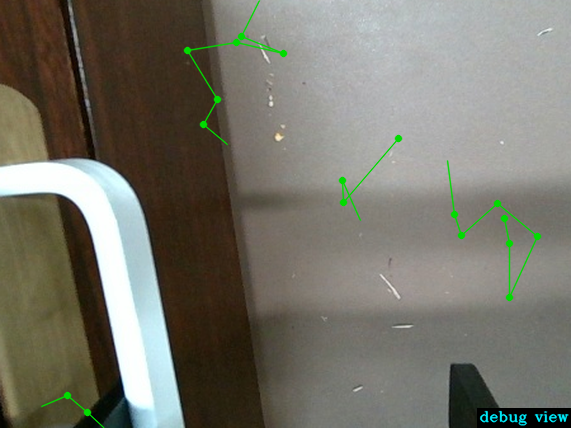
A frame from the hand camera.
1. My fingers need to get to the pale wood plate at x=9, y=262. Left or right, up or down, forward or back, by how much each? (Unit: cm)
Left by 7.3 cm, up by 4.7 cm and back by 3.7 cm.
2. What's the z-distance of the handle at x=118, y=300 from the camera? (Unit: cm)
11.8 cm.
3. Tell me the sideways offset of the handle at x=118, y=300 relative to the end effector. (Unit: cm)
Left by 4.2 cm.
